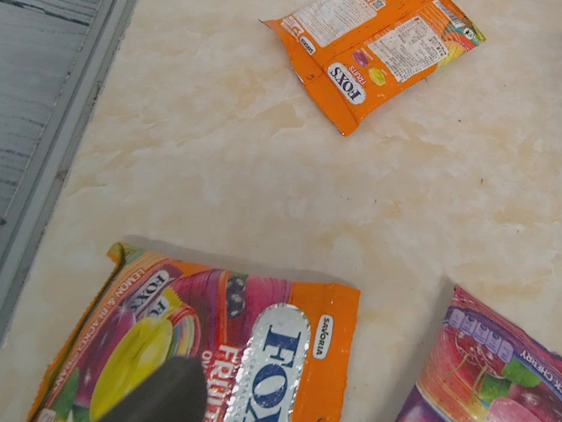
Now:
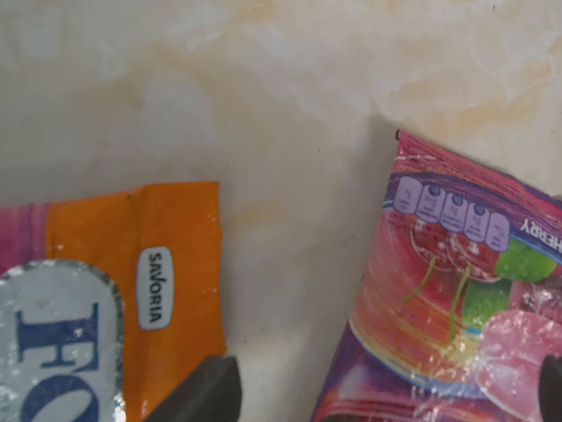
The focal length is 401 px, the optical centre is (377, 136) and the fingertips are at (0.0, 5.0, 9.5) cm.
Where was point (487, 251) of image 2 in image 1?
[497, 360]
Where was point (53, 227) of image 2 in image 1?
[293, 291]
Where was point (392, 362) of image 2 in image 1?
[437, 408]
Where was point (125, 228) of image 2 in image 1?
[319, 301]
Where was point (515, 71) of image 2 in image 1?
[528, 268]
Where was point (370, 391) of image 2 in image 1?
out of view
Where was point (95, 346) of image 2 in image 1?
[294, 354]
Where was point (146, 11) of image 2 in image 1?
[342, 205]
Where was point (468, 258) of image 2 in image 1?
[486, 360]
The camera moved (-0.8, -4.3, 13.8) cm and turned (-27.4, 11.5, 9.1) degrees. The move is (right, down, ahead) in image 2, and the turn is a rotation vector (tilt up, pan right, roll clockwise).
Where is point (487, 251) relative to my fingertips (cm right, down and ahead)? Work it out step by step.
Match in image 1: (497, 360)
Lens distortion: small, but non-square pixels can throw off triangulation
Depth by eye ≈ 13.5 cm
Right of the camera ≈ 3.7 cm
Down from the camera ≈ 3.6 cm
Offset = (right, down, depth) - fingertips = (3.7, 3.6, 13.5) - (0.0, 5.0, 9.5) = (3.7, -1.4, 4.0) cm
Between the fingers? no
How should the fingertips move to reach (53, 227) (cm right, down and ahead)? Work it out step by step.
Match in image 1: (293, 291)
Lens distortion: small
Corrected for the turn = (293, 291) rotated by (27.4, -11.5, -9.1) degrees = (223, 113)
Shift in x = 223 - 53 = 170 px
Pixels from centre = 223 - 377 = -154 px
Depth = (focal length · move right - pixels from centre · move ahead) / shift = (401 · (-0.8) - (-154) · 13.8) / 170 = (-320.8 - (-2125.2)) / 170 = 1804.4 / 170 = 10.6 cm
Right of the camera ≈ -8.6 cm
Down from the camera ≈ 2.2 cm
Offset = (right, down, depth) - fingertips = (-8.6, 2.2, 10.6) - (0.0, 5.0, 9.5) = (-8.6, -2.8, 1.1) cm
Between the fingers? no
